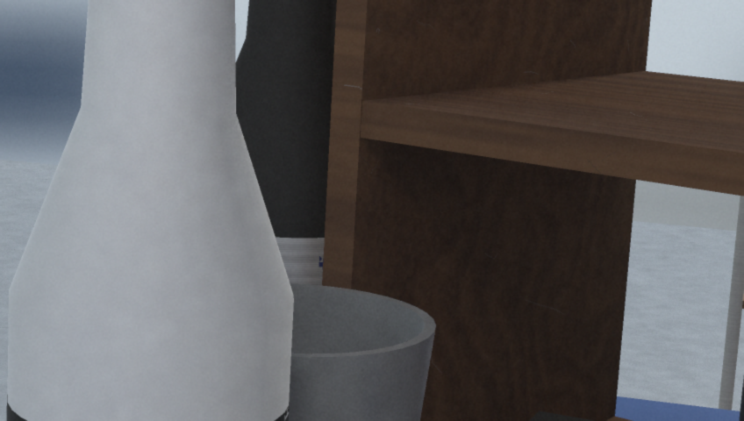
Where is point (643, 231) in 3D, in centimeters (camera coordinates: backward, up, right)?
(-476.9, -6.6, 83.9)

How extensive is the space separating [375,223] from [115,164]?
0.656 ft

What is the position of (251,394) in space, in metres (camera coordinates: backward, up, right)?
(-0.313, -0.037, -0.024)

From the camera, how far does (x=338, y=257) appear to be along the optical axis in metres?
0.49

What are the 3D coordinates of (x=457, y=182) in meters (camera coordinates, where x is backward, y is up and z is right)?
(-0.536, 0.010, 0.030)

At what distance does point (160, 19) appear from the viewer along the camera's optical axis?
303mm

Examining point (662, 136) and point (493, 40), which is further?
point (493, 40)

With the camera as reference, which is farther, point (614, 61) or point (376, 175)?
point (614, 61)

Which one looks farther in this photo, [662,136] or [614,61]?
[614,61]

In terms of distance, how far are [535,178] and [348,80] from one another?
4.92 inches

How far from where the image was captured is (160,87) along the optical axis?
0.30 m

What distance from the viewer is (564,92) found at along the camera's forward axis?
21.33 inches

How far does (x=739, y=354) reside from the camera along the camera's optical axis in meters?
3.41

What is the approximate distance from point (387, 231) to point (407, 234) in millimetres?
12

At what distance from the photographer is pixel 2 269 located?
3.80 metres

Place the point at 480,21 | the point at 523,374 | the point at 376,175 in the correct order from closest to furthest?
1. the point at 376,175
2. the point at 480,21
3. the point at 523,374

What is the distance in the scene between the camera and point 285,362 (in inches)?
12.76

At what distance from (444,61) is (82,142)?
225 mm

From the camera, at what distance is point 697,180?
42.1 cm

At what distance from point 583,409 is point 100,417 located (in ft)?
1.24

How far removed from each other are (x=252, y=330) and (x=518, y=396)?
0.30 m

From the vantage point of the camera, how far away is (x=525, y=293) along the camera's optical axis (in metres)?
0.59

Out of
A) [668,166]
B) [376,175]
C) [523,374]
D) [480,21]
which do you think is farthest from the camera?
[523,374]
